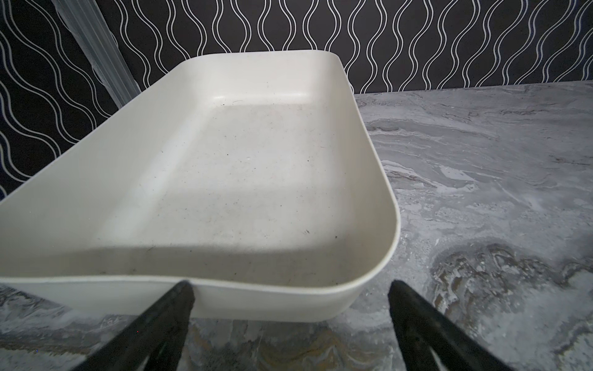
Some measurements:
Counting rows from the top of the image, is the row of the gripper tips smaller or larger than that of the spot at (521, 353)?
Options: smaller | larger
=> smaller
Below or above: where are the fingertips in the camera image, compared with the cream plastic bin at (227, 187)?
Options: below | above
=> below
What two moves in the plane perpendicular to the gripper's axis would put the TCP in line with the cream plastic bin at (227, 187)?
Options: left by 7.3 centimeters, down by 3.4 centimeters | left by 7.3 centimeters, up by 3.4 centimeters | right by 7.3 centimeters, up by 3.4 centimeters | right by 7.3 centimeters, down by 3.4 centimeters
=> left by 7.3 centimeters, down by 3.4 centimeters
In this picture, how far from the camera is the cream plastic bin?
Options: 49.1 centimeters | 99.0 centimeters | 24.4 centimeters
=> 24.4 centimeters
